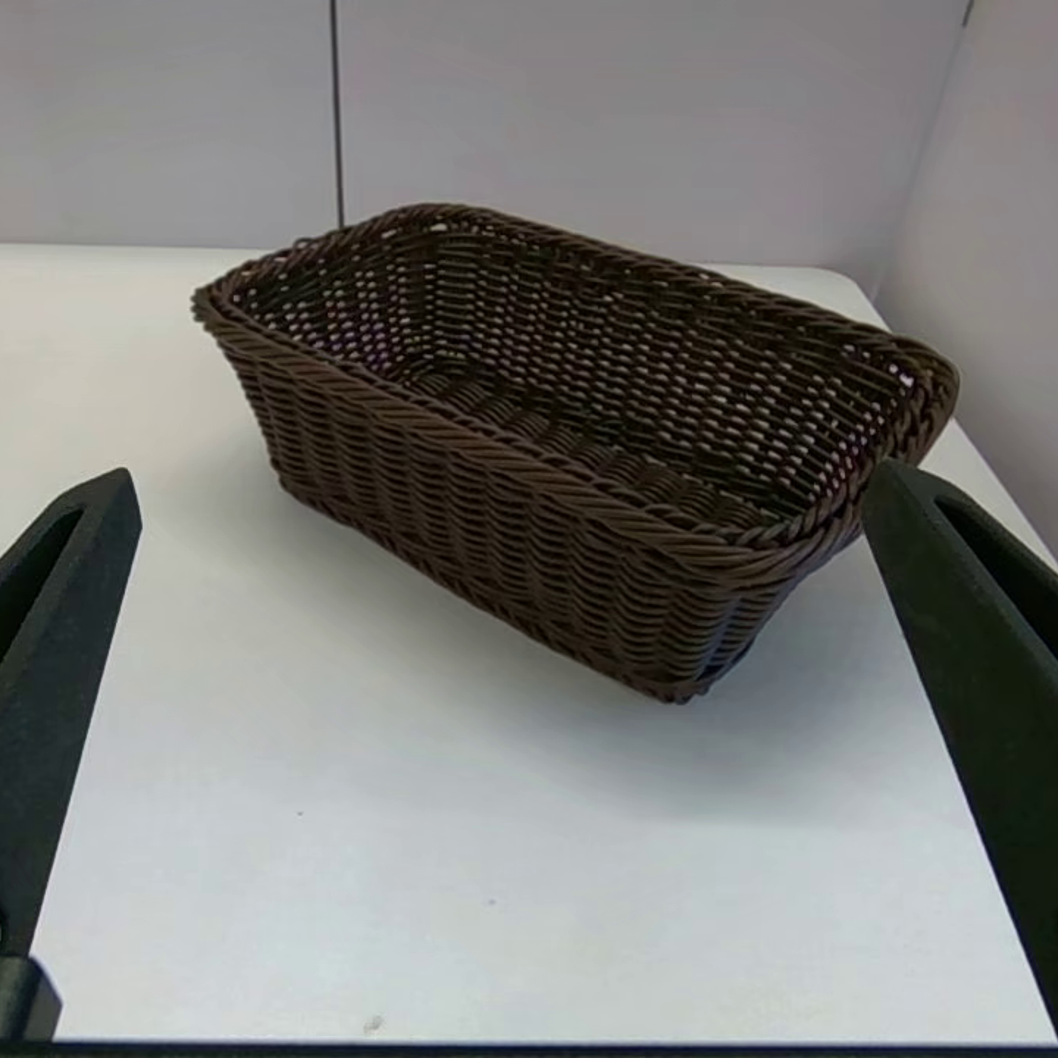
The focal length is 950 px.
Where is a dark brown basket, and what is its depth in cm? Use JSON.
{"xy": [595, 423], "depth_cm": 48.6}
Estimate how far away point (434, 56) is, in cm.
59.3
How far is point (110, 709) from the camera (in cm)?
34.7
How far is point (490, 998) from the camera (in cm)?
26.2
